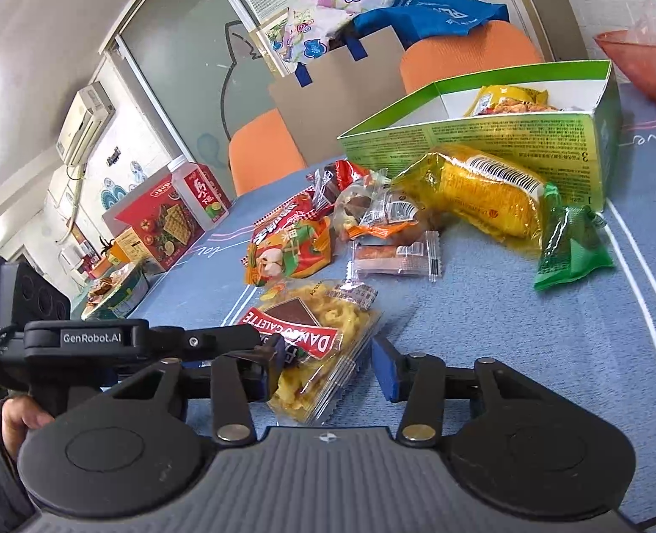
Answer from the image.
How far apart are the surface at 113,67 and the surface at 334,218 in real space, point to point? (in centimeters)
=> Approximately 184.7 centimeters.
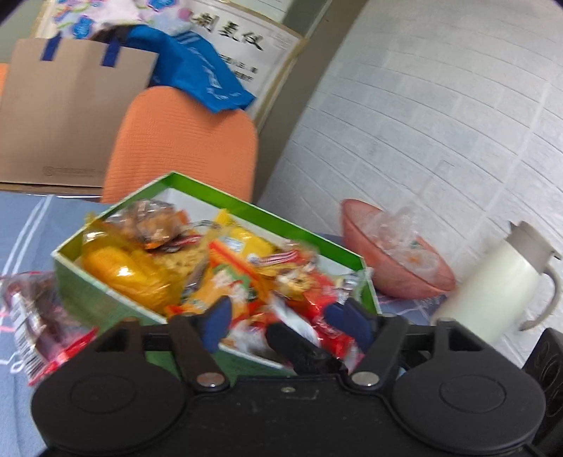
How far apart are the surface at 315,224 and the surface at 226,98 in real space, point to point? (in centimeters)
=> Approximately 46.4 centimeters.
